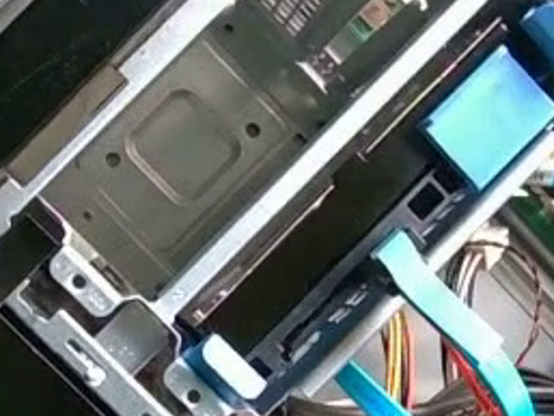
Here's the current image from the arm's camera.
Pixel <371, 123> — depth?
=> 20.3 centimeters.
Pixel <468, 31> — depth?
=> 20.9 centimeters.
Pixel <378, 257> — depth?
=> 18.6 centimeters.
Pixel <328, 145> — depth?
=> 20.0 centimeters.
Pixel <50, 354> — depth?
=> 17.1 centimeters.
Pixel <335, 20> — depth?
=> 29.9 centimeters.
